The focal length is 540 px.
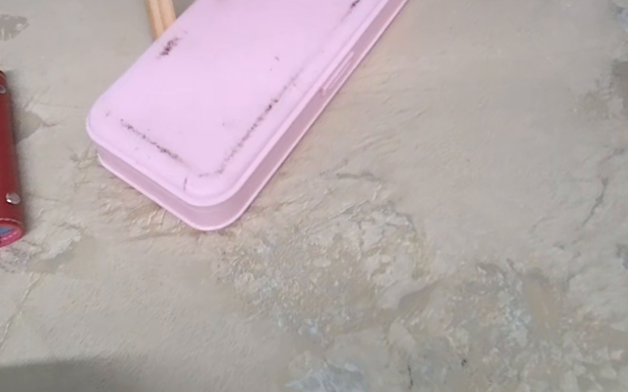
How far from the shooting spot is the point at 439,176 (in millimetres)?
273

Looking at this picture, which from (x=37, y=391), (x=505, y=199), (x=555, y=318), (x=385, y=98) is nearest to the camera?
(x=37, y=391)

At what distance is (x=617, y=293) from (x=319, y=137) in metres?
0.141

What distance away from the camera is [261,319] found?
0.231m

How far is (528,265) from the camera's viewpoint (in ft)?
0.822

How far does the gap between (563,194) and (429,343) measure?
0.095 meters

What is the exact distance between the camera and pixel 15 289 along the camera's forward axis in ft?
0.760

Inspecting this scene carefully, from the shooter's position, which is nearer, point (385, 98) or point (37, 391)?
point (37, 391)

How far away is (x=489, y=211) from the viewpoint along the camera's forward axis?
0.866ft

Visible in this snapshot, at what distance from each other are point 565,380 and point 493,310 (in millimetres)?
33

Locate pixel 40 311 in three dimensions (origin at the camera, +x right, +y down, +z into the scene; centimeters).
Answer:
(-12.6, 4.9, 22.8)

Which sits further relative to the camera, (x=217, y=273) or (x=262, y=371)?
(x=217, y=273)

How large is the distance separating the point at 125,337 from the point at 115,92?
0.364ft

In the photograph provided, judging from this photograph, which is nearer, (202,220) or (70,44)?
(202,220)

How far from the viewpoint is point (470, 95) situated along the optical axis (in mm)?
299

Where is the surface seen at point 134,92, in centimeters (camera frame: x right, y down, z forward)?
(-8.9, -4.8, 25.4)

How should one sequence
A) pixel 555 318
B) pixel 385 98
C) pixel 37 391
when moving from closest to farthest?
pixel 37 391 < pixel 555 318 < pixel 385 98

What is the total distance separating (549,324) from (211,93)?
17.2 centimetres

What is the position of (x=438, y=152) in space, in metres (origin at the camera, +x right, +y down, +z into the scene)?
(0.058, -0.020, 0.280)

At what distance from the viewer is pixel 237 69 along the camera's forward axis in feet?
0.862

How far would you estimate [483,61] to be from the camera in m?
0.312

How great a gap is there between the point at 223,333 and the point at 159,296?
0.034 m

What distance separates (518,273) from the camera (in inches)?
9.78
